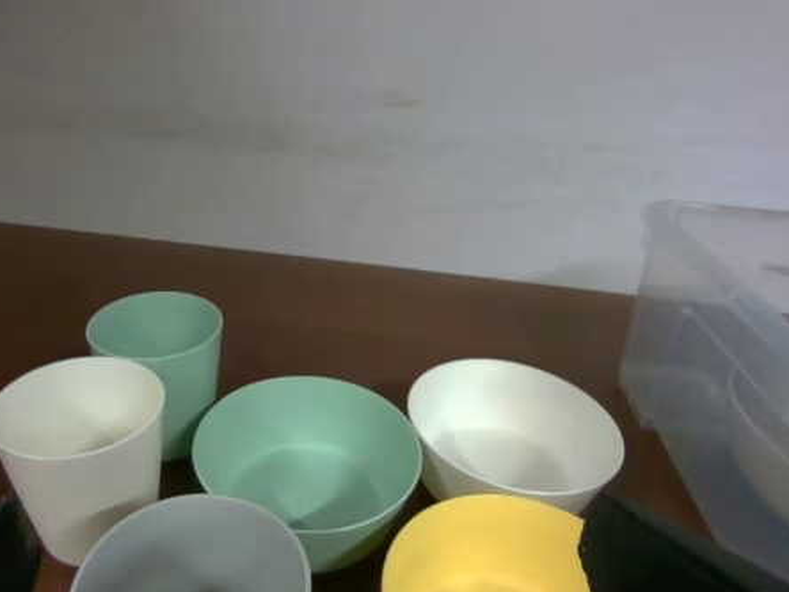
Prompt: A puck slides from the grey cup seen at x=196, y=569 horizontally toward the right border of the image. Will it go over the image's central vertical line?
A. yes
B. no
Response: A

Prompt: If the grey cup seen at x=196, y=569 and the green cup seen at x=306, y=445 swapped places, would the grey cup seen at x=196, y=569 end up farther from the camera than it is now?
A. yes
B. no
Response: A

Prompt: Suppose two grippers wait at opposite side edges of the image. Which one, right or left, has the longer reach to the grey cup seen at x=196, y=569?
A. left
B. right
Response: B

